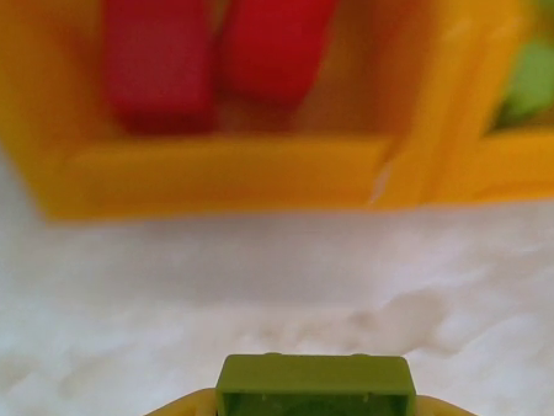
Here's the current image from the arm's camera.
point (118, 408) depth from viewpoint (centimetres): 18.1
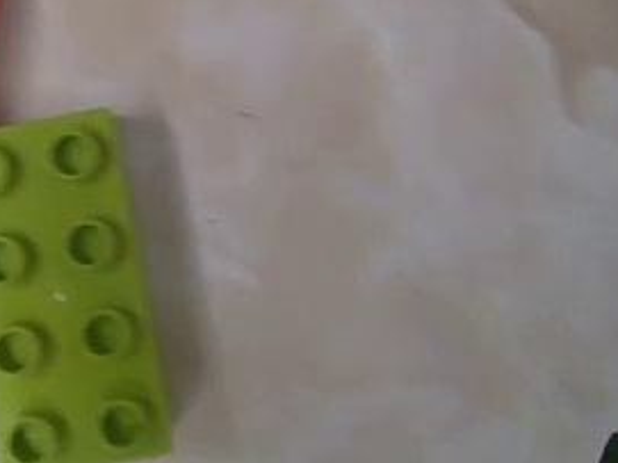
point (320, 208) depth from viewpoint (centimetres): 18.4
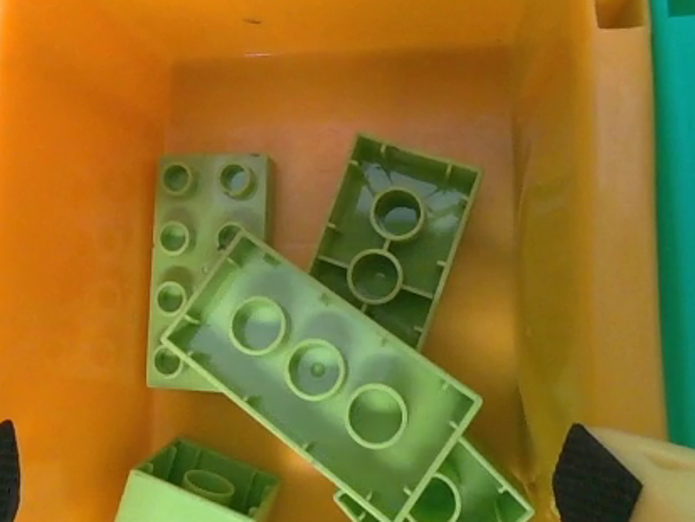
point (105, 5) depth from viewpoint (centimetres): 14.4
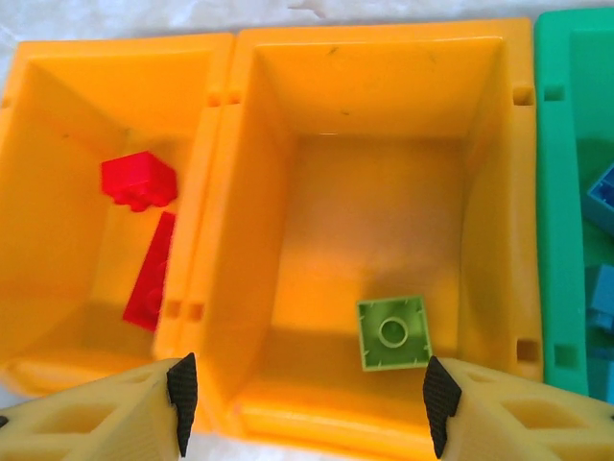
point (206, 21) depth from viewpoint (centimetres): 27.4
